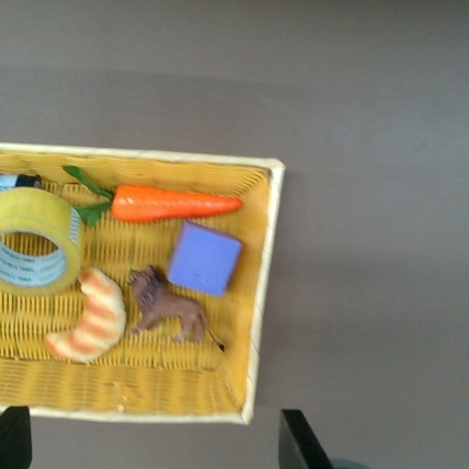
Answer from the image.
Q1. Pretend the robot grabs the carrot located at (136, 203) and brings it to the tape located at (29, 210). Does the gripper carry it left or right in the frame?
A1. Left.

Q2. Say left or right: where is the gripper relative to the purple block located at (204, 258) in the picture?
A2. Left.

